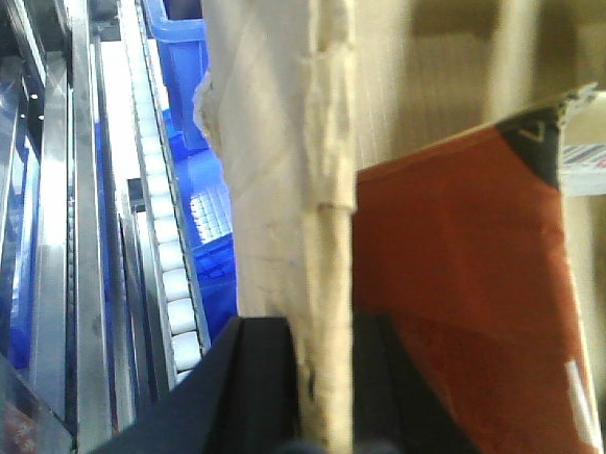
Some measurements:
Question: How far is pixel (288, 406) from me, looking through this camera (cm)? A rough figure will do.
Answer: Estimated at 8 centimeters.

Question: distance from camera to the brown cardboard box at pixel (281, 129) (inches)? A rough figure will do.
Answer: 4 inches, roughly.

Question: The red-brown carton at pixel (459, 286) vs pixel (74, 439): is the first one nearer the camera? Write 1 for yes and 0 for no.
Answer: 1

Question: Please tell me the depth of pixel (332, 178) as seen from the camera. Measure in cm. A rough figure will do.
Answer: Close to 8 centimeters.

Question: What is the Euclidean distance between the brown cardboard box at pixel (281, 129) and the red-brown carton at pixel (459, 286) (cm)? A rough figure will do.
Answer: I'd say 8 centimeters.

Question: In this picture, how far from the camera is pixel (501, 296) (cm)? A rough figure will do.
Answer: Pixel (501, 296) sits about 13 centimeters away.

